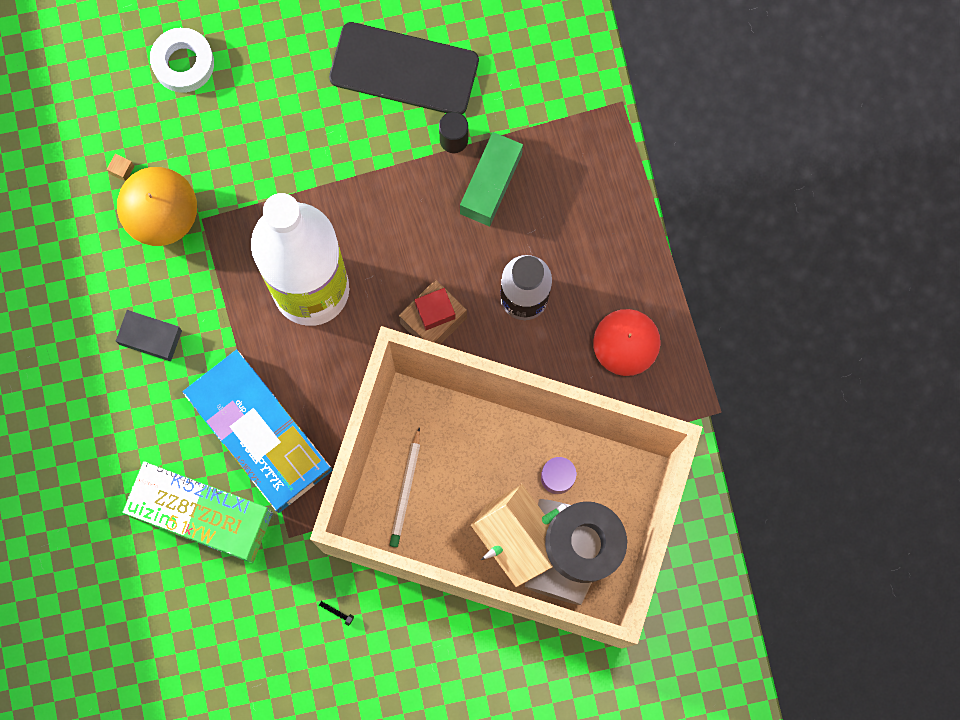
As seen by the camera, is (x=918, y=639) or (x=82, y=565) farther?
(x=918, y=639)

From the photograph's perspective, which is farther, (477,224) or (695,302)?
(695,302)

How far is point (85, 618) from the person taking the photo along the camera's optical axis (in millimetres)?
1776

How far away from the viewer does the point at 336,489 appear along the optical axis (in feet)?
5.342

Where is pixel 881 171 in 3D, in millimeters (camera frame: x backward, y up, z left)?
(-2760, 281, -599)

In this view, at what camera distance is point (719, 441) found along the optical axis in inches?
105.78

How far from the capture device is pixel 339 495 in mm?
1648

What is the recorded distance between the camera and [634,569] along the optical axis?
1.778 meters

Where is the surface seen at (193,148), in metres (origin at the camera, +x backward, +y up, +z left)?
(-1.859, 0.213, 0.288)

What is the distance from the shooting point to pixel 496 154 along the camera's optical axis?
1.822 m

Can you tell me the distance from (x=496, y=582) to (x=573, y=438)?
0.159m

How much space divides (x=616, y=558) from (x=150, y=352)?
0.500m

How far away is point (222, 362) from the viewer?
1.792 metres

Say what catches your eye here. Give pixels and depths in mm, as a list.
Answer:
- block (515, 534): 1671 mm
- box (198, 512): 1741 mm

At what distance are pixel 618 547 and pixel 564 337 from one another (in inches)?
9.92

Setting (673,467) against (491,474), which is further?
(491,474)

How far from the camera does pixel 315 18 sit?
188.4 cm

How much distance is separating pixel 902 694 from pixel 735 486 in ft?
1.230
